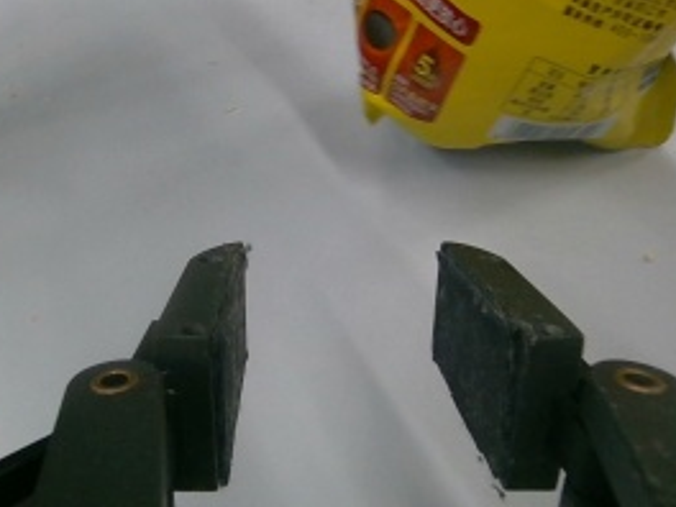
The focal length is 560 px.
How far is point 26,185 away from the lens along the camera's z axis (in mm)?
222

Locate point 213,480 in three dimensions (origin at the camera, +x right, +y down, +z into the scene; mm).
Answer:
(-17, 30, 73)

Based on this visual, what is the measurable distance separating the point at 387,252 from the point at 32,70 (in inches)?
8.16

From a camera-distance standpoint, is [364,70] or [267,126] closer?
[364,70]

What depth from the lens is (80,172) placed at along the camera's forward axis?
0.221 meters

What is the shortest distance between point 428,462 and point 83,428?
0.105 metres

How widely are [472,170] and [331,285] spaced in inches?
2.45

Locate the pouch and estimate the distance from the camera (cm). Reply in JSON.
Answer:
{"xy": [526, 42], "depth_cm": 13.6}

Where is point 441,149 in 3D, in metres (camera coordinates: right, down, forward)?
(0.036, -0.036, 0.197)

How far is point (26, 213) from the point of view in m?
0.214

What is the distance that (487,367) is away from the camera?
8.2cm

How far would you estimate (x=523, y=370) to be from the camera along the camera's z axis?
0.074 meters

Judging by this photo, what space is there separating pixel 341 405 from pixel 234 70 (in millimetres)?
155

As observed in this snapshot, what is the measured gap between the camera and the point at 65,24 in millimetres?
280

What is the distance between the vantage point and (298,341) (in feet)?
0.548

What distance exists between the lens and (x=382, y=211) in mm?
188

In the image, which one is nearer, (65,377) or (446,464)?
(446,464)

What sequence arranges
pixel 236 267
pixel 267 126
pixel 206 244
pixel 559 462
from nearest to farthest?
pixel 559 462
pixel 236 267
pixel 206 244
pixel 267 126
